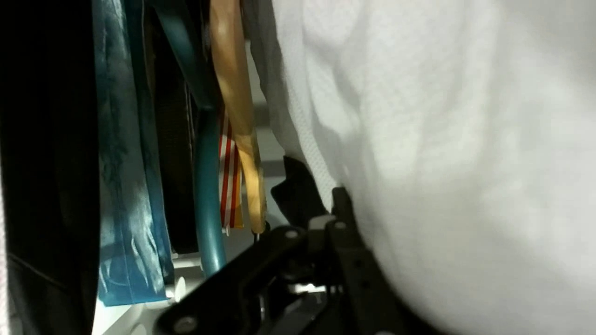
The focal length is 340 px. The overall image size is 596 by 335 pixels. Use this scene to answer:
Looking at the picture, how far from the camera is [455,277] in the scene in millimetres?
77

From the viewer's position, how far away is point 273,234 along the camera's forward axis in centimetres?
12.0

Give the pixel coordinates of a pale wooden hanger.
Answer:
(248, 154)

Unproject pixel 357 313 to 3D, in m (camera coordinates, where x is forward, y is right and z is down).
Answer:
(0.075, 0.013, 0.032)

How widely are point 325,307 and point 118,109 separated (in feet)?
0.629

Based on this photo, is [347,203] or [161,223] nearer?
[347,203]

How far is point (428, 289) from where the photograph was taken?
85 mm

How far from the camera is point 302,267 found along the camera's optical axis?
4.68 inches

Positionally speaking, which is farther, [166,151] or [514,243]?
[166,151]

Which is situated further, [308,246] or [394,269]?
[308,246]

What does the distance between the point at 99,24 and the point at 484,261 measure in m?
0.240

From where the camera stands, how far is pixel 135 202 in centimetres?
22.5

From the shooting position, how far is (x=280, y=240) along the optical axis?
4.55 inches

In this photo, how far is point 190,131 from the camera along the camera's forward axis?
0.350m

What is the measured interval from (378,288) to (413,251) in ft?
0.042

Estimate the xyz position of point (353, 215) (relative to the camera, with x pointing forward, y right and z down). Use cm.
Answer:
(13.4, 2.1, 1.8)

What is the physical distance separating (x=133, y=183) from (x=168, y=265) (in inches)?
2.52

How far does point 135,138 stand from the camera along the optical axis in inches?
8.78
